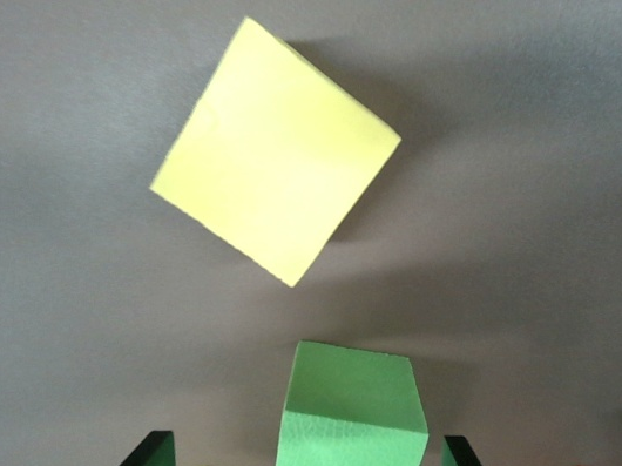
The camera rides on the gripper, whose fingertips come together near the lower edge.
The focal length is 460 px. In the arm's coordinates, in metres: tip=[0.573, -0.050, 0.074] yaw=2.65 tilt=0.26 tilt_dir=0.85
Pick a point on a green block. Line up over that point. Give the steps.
Green block: pixel (347, 438)
Where the gripper would land: (315, 415)
Gap right in the picture ≈ 0.013 m
Gap up in the picture ≈ -0.009 m
Picture right, in the arm's axes = (cos(yaw), sin(yaw)) = (cos(2.65), sin(2.65)) = (-0.882, 0.472)
Picture up, in the arm's axes = (-sin(yaw), cos(yaw)) = (-0.472, -0.882)
Move = gap right · picture right + gap up · picture up = 0.013 · (-0.882, 0.472) + (-0.009) · (-0.472, -0.882) = (-0.007, 0.014) m
Target = tip + move = (0.573, -0.050) + (-0.007, 0.014) = (0.566, -0.036) m
Distance to move = √((-0.007)² + 0.014²) = 0.016 m
Lined up before the move (within 0.02 m)? 0.016 < 0.02, so yes
